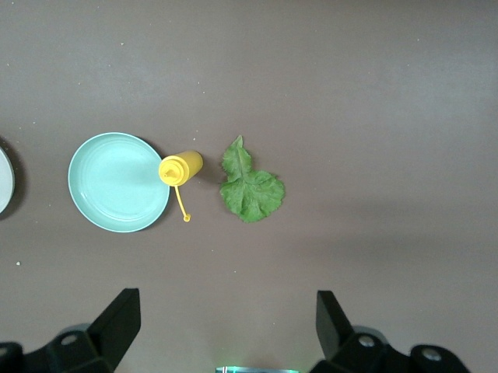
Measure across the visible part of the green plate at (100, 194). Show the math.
Physical size: about 19.8 cm
Edge pixels: (103, 134), (131, 231)
Size in pixels = sqrt((131 - 103)^2 + (231 - 134)^2) = 101 px
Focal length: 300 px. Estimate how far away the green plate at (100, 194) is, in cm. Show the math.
Distance from the camera = focal length * physical size / size in pixels = 300 * 19.8 / 101 = 58.8 cm
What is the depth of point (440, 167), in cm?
59.4
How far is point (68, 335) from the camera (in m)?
0.108
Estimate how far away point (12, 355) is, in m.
0.098
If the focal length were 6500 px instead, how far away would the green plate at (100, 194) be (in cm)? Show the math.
Distance from the camera = focal length * physical size / size in pixels = 6500 * 19.8 / 101 = 1274.3 cm
